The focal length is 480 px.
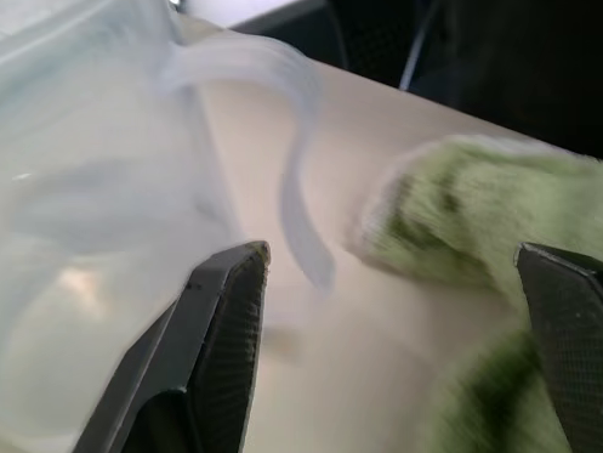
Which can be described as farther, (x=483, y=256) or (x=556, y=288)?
(x=483, y=256)

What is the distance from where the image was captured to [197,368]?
0.200 ft

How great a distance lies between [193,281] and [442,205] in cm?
9.3

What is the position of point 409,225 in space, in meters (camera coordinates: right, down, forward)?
(0.034, 0.000, 0.151)

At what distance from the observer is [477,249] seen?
0.132 m

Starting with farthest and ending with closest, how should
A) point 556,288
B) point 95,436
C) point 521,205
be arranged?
point 521,205
point 556,288
point 95,436

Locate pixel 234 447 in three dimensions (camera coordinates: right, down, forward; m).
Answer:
(-0.010, 0.034, 0.072)

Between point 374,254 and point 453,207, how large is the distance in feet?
0.102

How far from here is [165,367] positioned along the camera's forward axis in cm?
6.1

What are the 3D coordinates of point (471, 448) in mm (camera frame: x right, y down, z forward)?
(34, 45, 94)

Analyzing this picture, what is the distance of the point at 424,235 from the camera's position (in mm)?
150

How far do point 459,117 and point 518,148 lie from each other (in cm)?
6.0

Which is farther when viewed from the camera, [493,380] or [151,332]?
[493,380]

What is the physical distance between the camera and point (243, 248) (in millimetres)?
89

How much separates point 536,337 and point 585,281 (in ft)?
0.068

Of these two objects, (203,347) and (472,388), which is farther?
(472,388)

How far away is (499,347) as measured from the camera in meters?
0.105

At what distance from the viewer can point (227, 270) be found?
0.076 metres

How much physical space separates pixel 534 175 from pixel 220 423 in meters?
0.105

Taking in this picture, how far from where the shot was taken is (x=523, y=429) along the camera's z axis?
0.092 m

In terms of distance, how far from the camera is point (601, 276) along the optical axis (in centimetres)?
7.4

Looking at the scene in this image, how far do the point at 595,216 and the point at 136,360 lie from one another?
0.324 ft

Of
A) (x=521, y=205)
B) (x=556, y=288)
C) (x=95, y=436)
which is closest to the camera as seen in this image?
(x=95, y=436)
